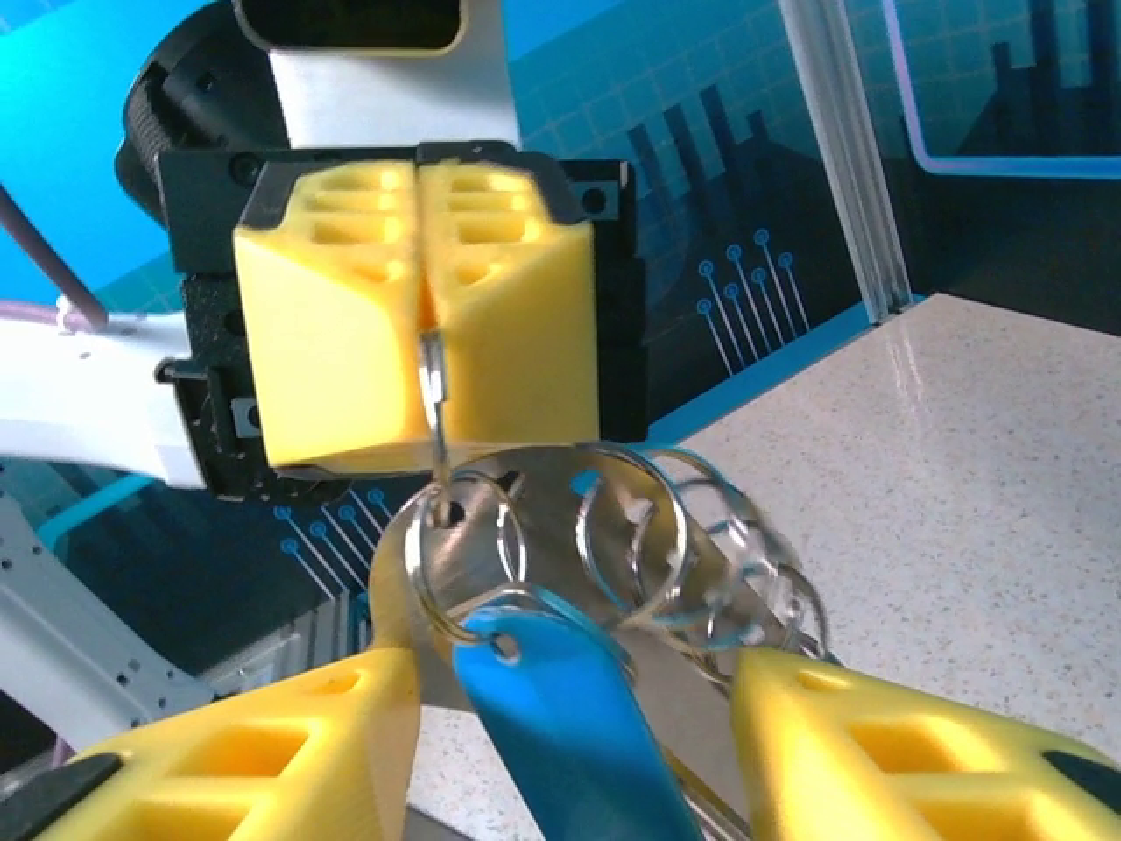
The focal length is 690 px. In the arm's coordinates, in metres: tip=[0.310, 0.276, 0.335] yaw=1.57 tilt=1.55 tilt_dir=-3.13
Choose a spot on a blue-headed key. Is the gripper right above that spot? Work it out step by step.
Blue-headed key: at (564, 722)
Going straight down, the gripper lands at: (573, 682)
Offset right in the image ≈ 0.000 m
Offset up in the image ≈ -0.008 m
Image right, in the arm's axes = (cos(yaw), sin(yaw)) = (cos(1.57), sin(1.57)) = (0.001, 1.000)
Image up, in the arm's axes = (-sin(yaw), cos(yaw)) = (-1.000, 0.001)
Move = offset right * image right + offset up * image up = 0.000 * (0.001, 1.000) + (-0.008) * (-1.000, 0.001) = (0.008, 0.000) m
New position = tip + move = (0.310, 0.276) + (0.008, 0.000) = (0.318, 0.276) m
Length of the move = sqrt(0.008^2 + 0.000^2) = 0.008 m
Lined up (within 0.02 m)? 0.008 < 0.02, so yes
